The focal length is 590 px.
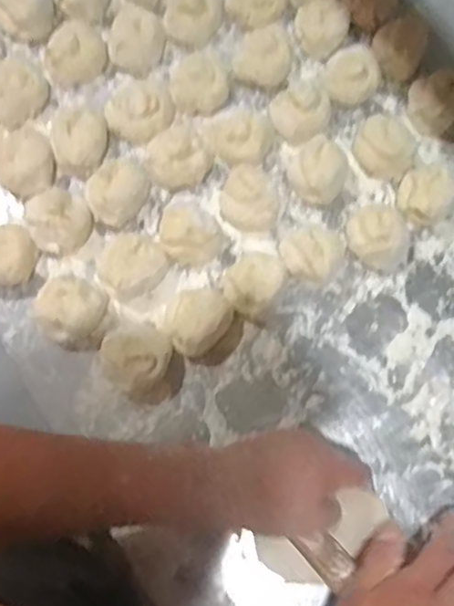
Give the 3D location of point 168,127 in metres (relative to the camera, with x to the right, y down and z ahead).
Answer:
(-0.053, -0.161, 0.550)

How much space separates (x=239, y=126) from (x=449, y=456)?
0.336 m

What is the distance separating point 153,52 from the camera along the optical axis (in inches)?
21.98

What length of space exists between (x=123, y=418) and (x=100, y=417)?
0.018 m

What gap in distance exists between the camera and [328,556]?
0.440 m

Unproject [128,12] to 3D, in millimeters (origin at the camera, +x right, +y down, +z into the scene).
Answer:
(-87, -262, 544)

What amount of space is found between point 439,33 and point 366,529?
45.6 centimetres

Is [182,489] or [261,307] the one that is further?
[261,307]

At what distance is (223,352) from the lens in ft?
1.670

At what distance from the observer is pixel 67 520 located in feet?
1.130

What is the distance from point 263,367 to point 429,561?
193 mm

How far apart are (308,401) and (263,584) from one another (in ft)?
0.475

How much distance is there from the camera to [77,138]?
0.534m

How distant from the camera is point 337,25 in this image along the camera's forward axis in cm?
53.8

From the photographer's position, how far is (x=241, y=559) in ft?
1.527

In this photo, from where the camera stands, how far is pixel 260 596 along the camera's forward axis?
456mm

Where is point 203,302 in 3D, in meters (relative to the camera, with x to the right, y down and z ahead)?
(-0.019, 0.000, 0.492)

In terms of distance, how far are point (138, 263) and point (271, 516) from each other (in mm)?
226

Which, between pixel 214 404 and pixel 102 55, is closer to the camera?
pixel 214 404

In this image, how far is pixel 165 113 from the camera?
21.43 inches

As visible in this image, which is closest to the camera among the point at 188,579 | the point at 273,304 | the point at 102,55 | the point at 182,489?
the point at 182,489

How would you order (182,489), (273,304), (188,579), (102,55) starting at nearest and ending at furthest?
(182,489) < (188,579) < (273,304) < (102,55)
